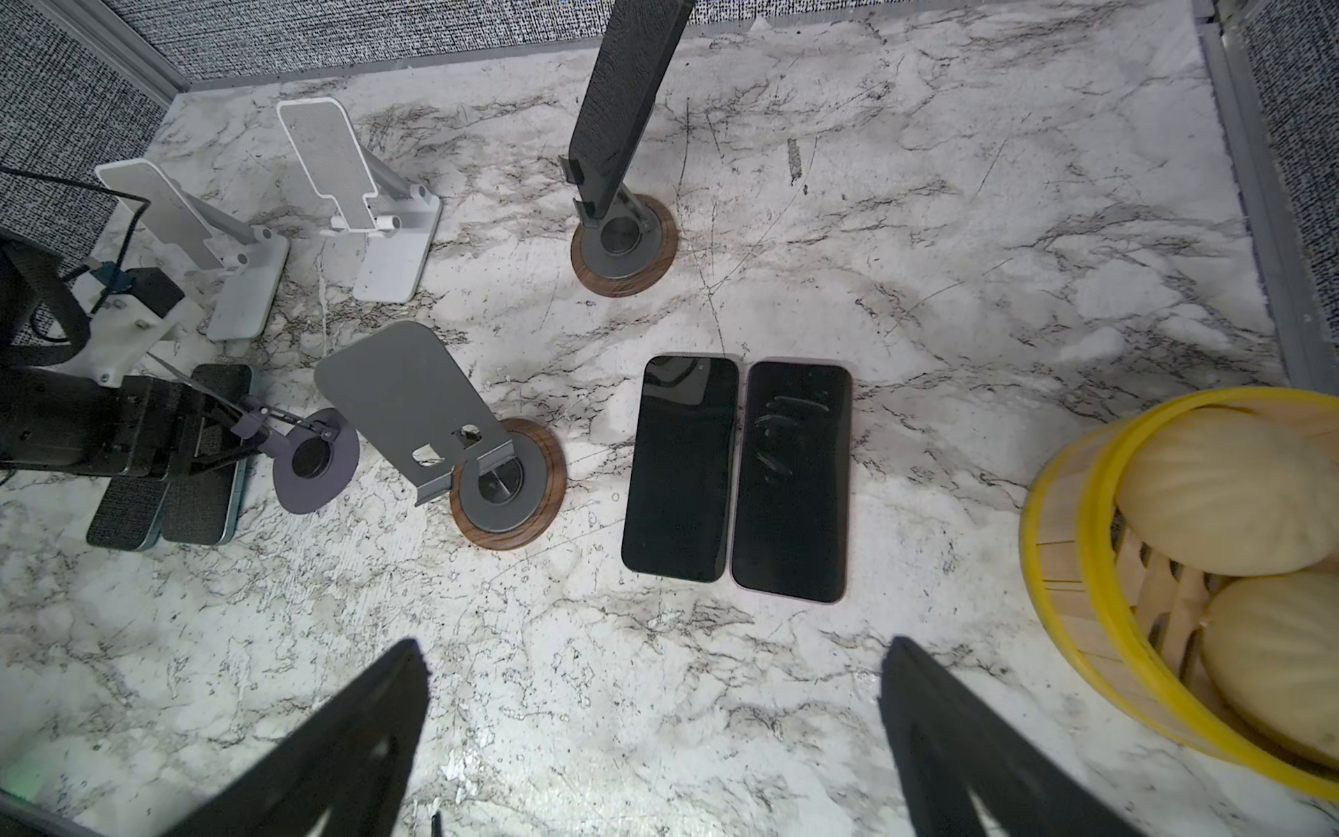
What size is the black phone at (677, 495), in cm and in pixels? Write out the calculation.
True size ≈ 14.9 cm
Edges: (671, 576), (690, 355)
Size in pixels = √((690 - 671)² + (576 - 355)²) = 222 px
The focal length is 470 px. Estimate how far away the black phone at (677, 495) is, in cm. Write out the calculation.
Distance = focal length · true size / size in pixels = 470 · 14.9 / 222 = 31.5 cm
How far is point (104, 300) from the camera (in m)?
0.337
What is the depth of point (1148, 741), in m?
0.243
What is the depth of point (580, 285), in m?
0.411
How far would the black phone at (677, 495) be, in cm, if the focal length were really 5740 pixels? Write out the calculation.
Distance = focal length · true size / size in pixels = 5740 · 14.9 / 222 = 385.3 cm
